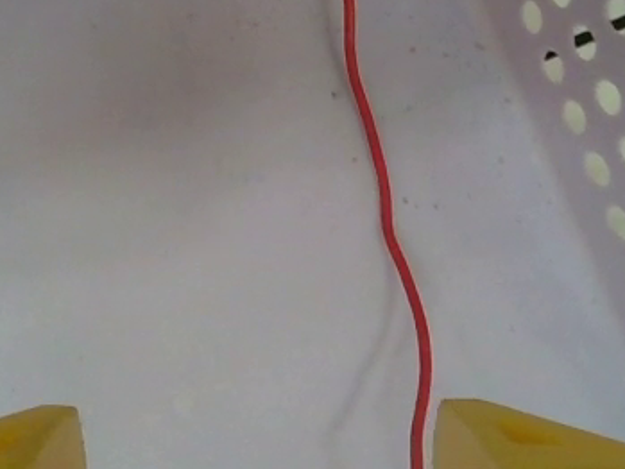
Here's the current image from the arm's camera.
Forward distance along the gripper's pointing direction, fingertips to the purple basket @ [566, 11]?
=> 11.0 cm
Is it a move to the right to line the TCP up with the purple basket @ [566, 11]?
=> yes
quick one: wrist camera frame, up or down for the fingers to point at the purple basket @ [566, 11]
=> up
